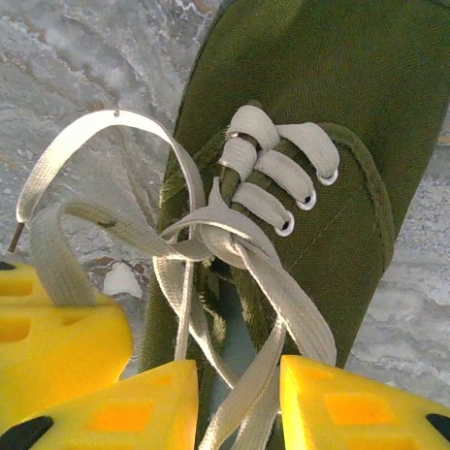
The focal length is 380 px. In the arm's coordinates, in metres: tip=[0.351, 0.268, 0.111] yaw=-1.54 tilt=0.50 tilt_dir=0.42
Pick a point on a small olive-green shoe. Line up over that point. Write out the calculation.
Small olive-green shoe: at (362, 68)
Where the gripper would land: (249, 358)
Offset right in the picture ≈ 0.037 m
Offset up in the picture ≈ 0.092 m
Picture right, in the arm's axes = (cos(yaw), sin(yaw)) = (cos(-1.54), sin(-1.54)) = (0.031, -1.000)
Picture up, in the arm's axes = (-sin(yaw), cos(yaw)) = (1.000, 0.031)
Move = offset right × picture right + offset up × picture up = 0.037 × (0.031, -1.000) + 0.092 × (1.000, 0.031) = (0.093, -0.034) m
Goal = tip + move = (0.351, 0.268) + (0.093, -0.034) = (0.444, 0.234) m
Length of the move = √(0.093² + (-0.034)²) = 0.099 m
Lined up already (within 0.02 m)? 0.099 ≥ 0.02, so no
